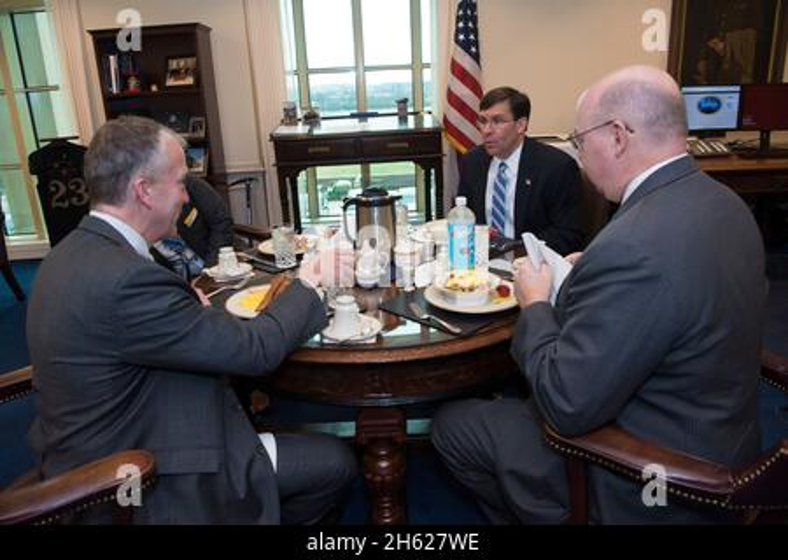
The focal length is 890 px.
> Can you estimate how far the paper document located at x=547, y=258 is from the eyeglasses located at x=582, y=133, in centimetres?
32.2 cm.
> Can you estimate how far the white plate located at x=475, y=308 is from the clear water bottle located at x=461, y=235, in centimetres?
26.1 cm.
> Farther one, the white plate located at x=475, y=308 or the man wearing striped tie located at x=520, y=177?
The man wearing striped tie.
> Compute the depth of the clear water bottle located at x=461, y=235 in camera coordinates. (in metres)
2.286 m.
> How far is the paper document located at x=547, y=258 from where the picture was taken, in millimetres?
2054 mm.
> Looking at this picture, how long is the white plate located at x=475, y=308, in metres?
0.223 m.
